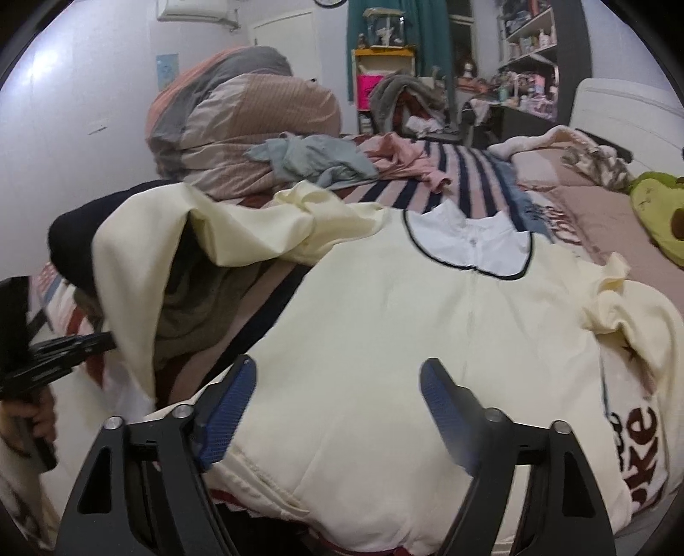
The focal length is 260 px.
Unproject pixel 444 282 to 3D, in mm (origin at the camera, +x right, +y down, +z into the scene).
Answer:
(135, -11, 310)

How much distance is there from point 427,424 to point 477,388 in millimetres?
55

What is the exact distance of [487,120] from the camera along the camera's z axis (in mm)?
1258

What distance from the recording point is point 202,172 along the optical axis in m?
0.57

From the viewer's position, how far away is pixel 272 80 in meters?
0.52

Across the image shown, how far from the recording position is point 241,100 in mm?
504

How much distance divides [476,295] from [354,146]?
1.823 ft

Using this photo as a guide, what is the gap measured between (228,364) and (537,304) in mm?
375

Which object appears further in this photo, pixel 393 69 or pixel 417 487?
pixel 393 69

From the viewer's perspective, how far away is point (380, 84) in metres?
1.51

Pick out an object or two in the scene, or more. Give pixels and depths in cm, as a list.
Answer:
- rolled striped duvet [244, 124]: 54.1 cm
- grey-blue garment [316, 158]: 57.1 cm
- white collar [470, 244]: 37.2 cm

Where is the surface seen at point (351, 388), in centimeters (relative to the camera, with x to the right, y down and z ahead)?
(1.3, 8.1, 21.1)

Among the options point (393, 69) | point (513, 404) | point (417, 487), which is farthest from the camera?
point (393, 69)

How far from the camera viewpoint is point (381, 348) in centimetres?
24.4

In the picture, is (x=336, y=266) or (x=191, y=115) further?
(x=191, y=115)

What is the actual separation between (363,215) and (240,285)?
22.6cm

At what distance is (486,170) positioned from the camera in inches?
29.67

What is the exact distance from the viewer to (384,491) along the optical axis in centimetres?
14.9
